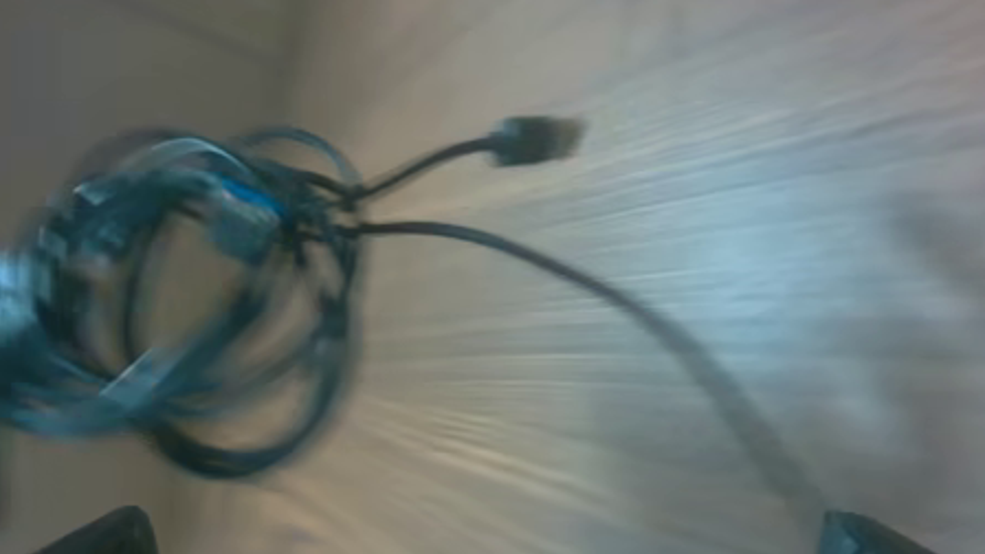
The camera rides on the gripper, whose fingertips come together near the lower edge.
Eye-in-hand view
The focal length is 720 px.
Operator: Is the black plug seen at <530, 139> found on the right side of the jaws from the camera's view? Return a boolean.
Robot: True
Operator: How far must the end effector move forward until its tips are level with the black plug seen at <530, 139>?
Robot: Approx. 32.0 cm.
